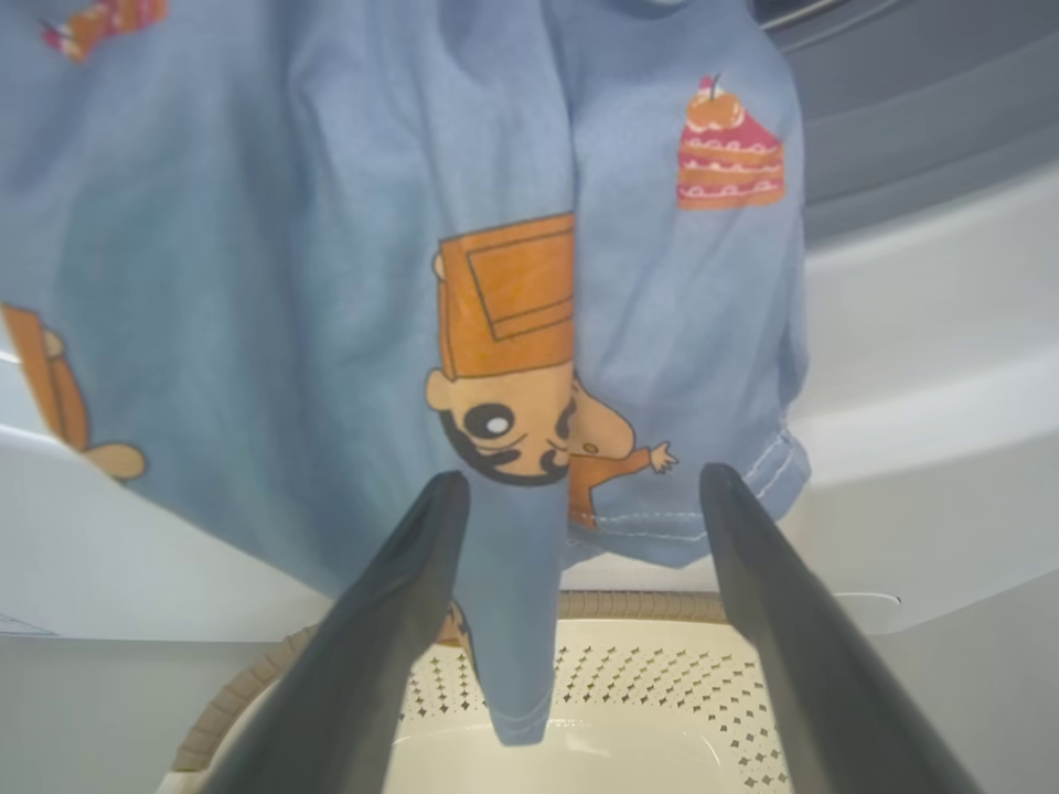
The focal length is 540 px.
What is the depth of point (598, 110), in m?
0.089
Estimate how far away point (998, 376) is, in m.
0.146
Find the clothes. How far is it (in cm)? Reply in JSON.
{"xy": [335, 277], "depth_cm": 8.8}
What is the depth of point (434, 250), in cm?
9.1
